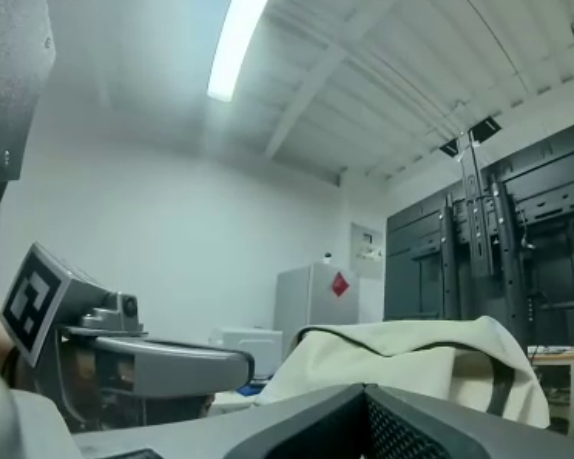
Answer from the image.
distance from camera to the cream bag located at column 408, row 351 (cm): 19
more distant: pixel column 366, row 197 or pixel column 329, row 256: pixel column 366, row 197
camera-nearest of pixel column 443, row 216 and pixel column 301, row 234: pixel column 443, row 216
